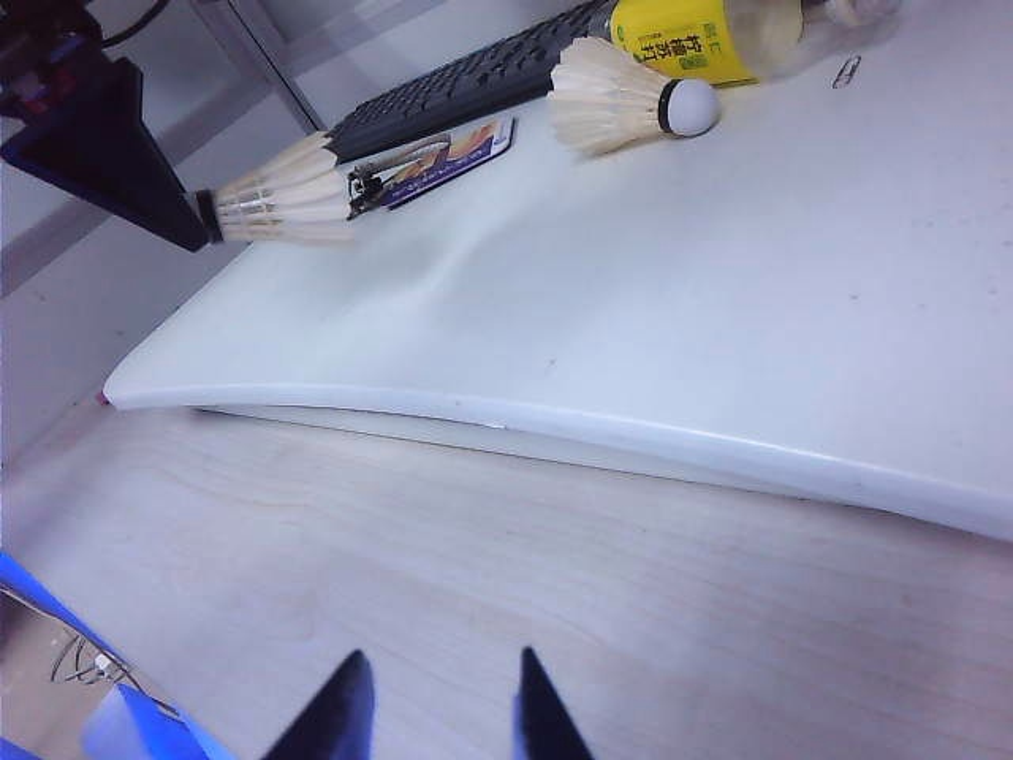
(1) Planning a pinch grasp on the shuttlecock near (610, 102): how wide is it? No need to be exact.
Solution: about 2 inches
